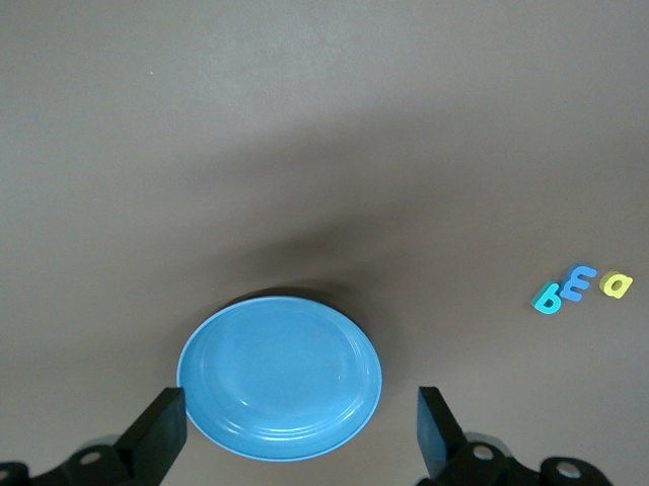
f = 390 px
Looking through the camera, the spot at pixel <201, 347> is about 37.4 centimetres away.
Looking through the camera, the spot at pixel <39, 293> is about 35.9 centimetres away.
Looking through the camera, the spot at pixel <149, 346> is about 38.5 centimetres away.
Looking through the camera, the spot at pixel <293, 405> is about 41.2 centimetres away.
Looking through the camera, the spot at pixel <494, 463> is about 9.9 centimetres away.
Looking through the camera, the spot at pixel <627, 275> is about 38.6 centimetres away.
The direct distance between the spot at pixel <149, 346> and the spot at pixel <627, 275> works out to 47.7 centimetres.
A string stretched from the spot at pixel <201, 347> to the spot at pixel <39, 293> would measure 15.6 centimetres.
